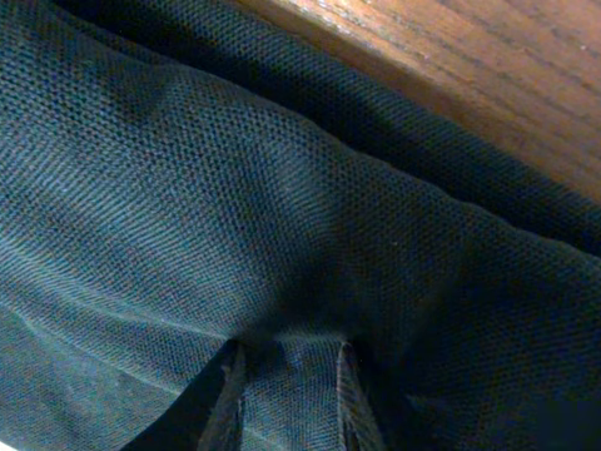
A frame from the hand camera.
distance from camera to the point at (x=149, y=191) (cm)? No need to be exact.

8 centimeters

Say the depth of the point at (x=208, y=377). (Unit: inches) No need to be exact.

3 inches

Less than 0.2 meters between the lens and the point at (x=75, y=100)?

yes

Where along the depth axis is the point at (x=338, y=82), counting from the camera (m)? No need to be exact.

0.08 meters

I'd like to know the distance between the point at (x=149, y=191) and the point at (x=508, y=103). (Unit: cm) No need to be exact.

7 centimeters

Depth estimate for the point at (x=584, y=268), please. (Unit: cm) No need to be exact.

8 centimeters

